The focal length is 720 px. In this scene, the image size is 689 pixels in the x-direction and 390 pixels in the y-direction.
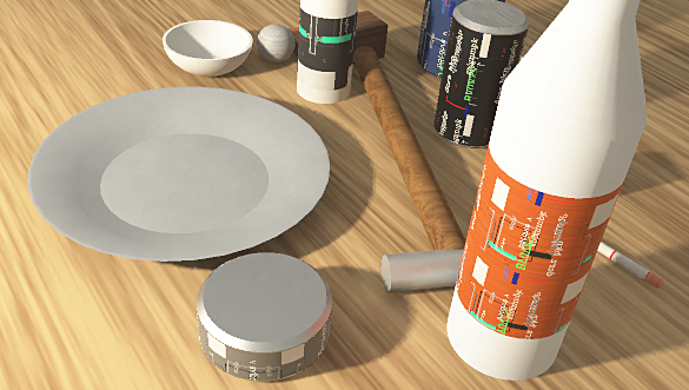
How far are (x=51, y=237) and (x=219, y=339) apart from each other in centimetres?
18.2

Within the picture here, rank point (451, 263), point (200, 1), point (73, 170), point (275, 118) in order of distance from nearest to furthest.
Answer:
point (451, 263) → point (73, 170) → point (275, 118) → point (200, 1)

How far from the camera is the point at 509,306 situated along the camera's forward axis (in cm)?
42.5

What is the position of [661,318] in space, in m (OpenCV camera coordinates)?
(0.228, 0.089, 0.515)

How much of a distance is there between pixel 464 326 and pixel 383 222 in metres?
0.139

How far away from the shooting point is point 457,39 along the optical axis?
61.3 centimetres

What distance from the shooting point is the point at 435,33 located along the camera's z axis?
2.425ft

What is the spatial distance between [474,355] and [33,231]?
0.329 m

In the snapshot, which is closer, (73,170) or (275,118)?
(73,170)

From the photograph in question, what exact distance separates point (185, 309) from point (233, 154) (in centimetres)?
17.5

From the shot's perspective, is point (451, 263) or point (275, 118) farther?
point (275, 118)

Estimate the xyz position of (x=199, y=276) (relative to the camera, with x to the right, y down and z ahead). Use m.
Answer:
(-0.102, 0.057, 0.516)

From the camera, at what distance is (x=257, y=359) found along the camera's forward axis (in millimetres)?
433

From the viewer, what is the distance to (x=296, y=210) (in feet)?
1.805

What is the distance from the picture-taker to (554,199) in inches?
14.66

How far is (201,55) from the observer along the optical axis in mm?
759

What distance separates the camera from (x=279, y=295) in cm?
46.0
